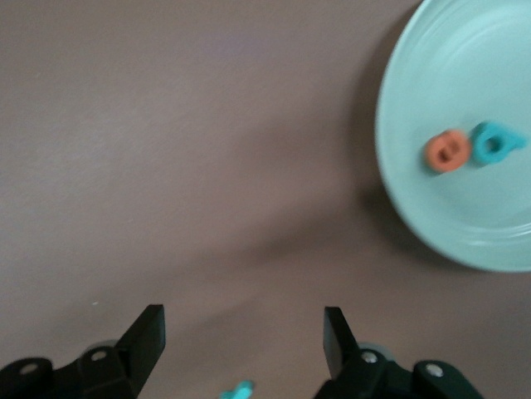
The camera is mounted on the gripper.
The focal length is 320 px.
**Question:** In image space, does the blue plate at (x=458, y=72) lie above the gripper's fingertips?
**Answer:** Yes.

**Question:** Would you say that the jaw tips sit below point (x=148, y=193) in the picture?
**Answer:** Yes.

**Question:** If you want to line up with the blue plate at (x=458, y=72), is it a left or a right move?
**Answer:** Looks like right.

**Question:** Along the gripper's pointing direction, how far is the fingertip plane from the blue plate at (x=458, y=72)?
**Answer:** Roughly 0.053 m.

